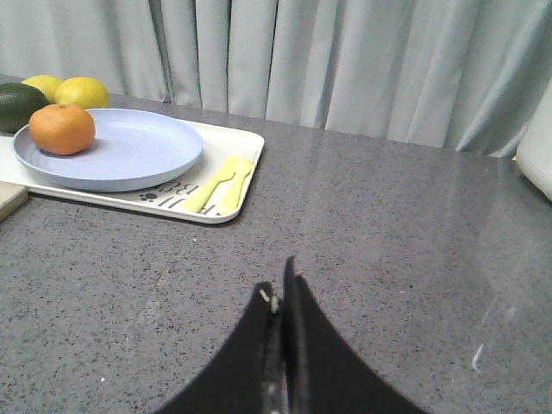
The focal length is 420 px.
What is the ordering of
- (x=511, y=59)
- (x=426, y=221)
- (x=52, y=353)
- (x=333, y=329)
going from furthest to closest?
(x=511, y=59) > (x=426, y=221) > (x=52, y=353) > (x=333, y=329)

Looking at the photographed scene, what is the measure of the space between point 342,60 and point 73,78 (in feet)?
1.390

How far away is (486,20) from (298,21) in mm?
290

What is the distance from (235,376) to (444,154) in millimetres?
749

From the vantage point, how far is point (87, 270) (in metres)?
0.376

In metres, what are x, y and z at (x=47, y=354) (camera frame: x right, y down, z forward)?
(-0.158, 0.110, 0.301)

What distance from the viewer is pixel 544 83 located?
2.268ft

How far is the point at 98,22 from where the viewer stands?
0.739 m

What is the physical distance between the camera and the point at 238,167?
0.578 meters

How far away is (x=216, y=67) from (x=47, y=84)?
0.884ft

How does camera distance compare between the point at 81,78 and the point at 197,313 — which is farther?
the point at 81,78

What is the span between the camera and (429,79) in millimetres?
709

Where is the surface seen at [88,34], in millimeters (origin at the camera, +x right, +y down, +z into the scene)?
(-325, -285, 754)

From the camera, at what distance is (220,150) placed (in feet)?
2.080

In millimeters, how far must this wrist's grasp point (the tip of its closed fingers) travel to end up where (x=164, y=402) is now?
209

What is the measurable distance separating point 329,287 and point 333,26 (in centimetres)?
46.4

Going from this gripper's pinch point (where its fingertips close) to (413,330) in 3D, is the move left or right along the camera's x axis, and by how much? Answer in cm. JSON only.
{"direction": "right", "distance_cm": 11.8}

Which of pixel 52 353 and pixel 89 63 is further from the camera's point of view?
pixel 89 63

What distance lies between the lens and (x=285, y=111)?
779 mm

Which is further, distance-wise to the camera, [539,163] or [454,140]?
[454,140]

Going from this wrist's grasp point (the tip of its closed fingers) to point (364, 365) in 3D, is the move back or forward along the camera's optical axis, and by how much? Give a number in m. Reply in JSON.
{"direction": "back", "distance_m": 0.042}

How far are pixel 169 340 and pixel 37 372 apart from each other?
3.47 inches

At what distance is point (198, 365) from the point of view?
1.014 feet

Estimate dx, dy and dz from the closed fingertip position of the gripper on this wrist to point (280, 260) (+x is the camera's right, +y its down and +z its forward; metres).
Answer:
(0.005, 0.032, 0.310)

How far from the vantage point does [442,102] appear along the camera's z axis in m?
0.731

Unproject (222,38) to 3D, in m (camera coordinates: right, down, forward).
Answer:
(-0.087, -0.271, 0.729)

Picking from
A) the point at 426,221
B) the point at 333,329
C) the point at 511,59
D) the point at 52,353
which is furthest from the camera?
the point at 511,59
